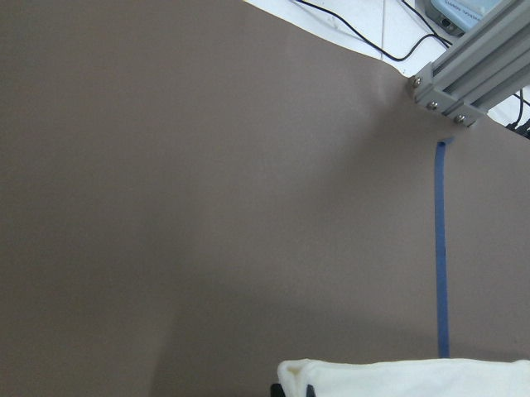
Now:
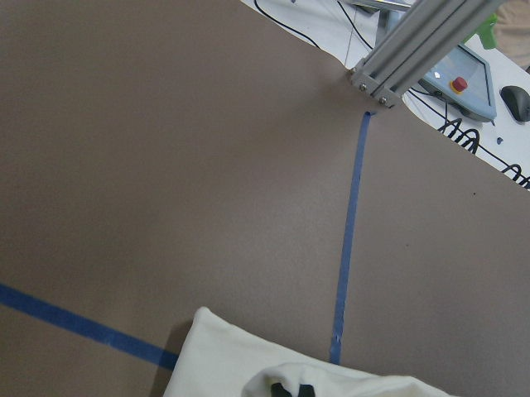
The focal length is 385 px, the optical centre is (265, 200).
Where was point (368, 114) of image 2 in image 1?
[442, 145]
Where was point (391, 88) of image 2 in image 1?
[472, 104]
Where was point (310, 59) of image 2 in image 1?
[357, 76]
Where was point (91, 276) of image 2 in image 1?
out of view
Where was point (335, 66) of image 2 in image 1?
[390, 78]
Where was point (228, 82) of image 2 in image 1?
[253, 153]
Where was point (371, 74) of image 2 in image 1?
[445, 89]
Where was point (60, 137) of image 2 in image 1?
[17, 348]
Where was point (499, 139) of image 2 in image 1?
out of view
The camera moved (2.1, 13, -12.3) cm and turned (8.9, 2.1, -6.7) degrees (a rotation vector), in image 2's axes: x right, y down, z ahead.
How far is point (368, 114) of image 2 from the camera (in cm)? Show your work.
In image 1: (442, 145)
Lens distortion: small
Without the rotation = (442, 145) rotated by (-8.9, -2.1, 6.7) degrees = (426, 225)
Disparity in y = 225 - 114 = 111 px
Pixels from centre = 225 - 200 = 25 px
Depth = (focal length × move down - pixels from centre × move ahead) / disparity = (385 × 13 - 25 × (-12.3)) / 111 = (5005 - (-307.5)) / 111 = 5312.5 / 111 = 47.9 cm
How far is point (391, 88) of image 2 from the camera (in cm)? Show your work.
In image 1: (472, 104)
Lens distortion: small
Without the rotation = (472, 104) rotated by (-8.9, -2.1, 6.7) degrees = (456, 189)
Disparity in y = 189 - 88 = 101 px
Pixels from centre = 189 - 200 = -11 px
Depth = (focal length × move down - pixels from centre × move ahead) / disparity = (385 × 13 - (-11) × (-12.3)) / 101 = (5005 - 135.3) / 101 = 4869.7 / 101 = 48.2 cm
